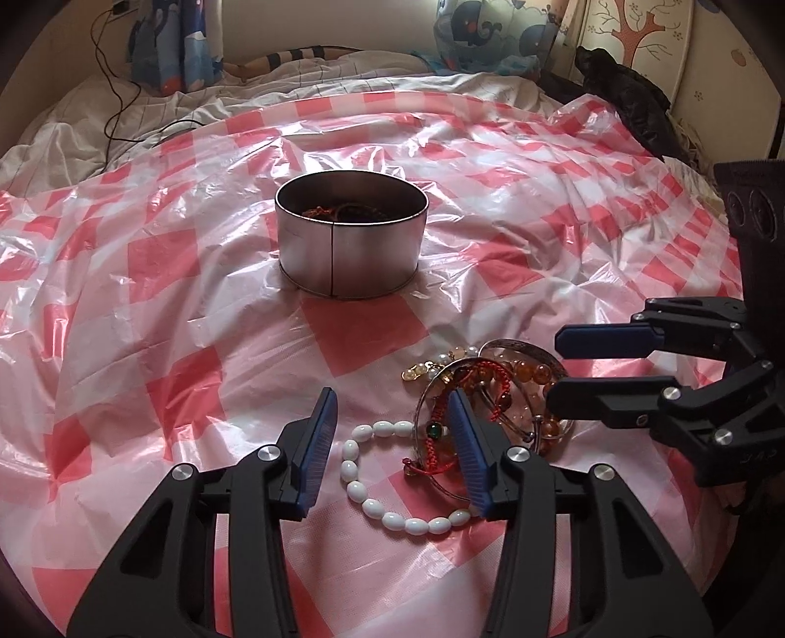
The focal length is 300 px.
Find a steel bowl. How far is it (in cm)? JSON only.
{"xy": [342, 260], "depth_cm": 16.1}
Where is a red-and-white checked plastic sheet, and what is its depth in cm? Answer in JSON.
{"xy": [156, 337], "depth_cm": 13.9}
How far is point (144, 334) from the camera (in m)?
0.135
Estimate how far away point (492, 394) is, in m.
0.137
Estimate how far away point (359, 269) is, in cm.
16.7
